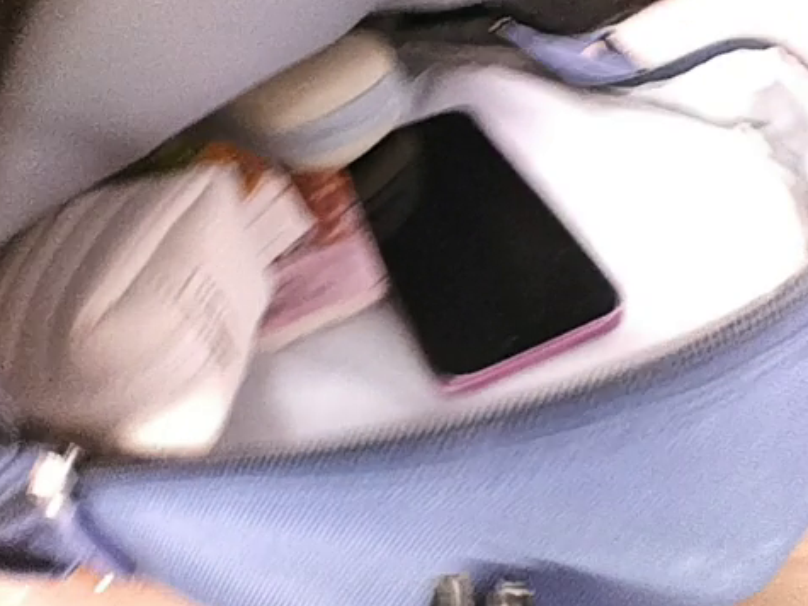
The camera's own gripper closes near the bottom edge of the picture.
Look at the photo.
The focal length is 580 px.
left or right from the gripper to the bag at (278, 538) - left
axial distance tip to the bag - 0.4 in
